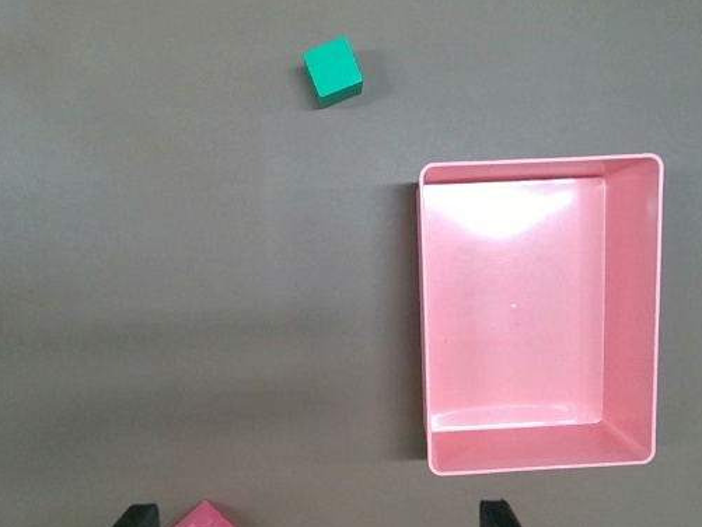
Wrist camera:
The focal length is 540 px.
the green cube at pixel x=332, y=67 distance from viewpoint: 0.563 m
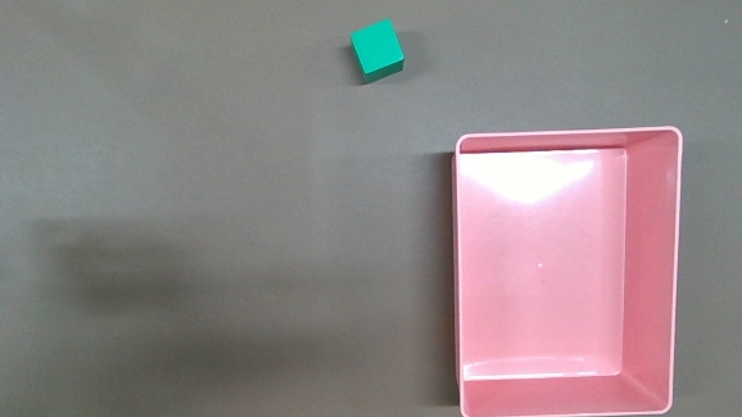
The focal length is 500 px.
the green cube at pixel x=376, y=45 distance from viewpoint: 0.567 m
